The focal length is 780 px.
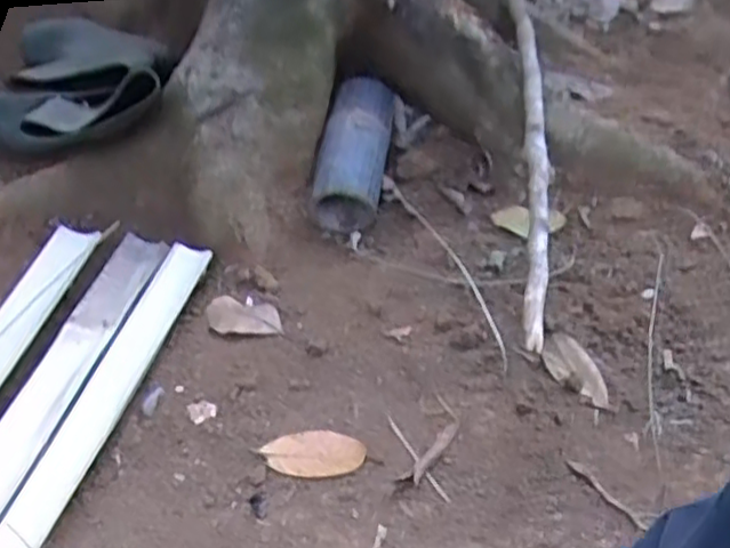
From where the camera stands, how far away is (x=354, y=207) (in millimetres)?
1081

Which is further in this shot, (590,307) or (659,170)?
(659,170)

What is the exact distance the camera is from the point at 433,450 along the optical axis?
2.686ft

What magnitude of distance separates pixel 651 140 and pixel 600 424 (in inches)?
20.81

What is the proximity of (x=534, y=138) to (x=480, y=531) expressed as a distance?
46.1 cm

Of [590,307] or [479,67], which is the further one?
[479,67]

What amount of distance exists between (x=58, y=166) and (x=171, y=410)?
1.382ft

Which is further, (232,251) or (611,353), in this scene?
(232,251)

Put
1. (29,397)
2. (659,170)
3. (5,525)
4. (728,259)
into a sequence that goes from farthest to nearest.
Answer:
(659,170)
(728,259)
(29,397)
(5,525)

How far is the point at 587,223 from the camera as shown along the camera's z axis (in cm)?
107.9

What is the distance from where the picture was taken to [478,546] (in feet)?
2.42

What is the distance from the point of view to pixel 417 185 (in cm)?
116.1

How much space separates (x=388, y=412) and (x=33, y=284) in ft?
1.54

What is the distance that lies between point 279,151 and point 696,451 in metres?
0.65

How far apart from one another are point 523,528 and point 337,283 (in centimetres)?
41.1

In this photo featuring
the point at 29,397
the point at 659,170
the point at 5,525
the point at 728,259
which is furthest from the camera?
the point at 659,170

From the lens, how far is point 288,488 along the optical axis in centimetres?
80.4

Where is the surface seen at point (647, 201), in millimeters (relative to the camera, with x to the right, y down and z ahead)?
(401, -103, 1109)

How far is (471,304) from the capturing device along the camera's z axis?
0.97 m

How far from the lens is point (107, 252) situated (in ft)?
3.44

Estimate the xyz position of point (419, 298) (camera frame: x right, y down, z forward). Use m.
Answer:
(0.069, 0.031, 0.985)

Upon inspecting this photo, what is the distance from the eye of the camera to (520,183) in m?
1.08

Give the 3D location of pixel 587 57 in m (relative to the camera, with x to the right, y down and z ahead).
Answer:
(0.384, -0.373, 1.347)
